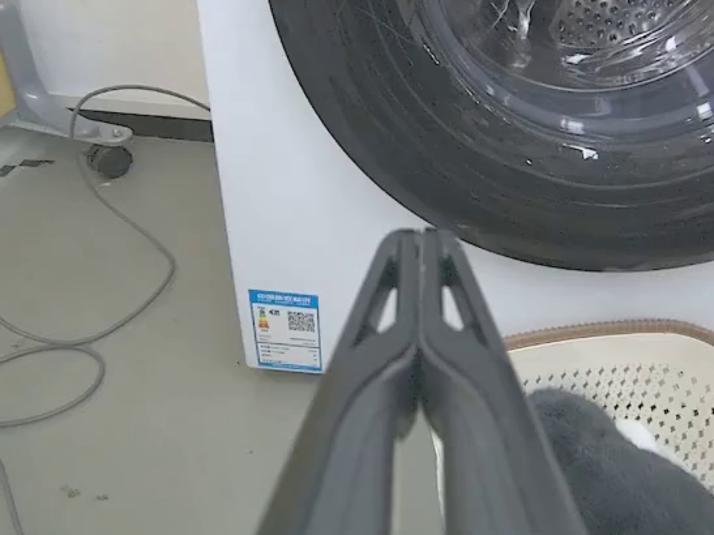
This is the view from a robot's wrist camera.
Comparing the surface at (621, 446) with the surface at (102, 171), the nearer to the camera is the surface at (621, 446).
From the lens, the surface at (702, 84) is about 46 cm away.
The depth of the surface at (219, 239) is 94 cm.
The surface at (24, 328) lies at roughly 81 cm from the camera.
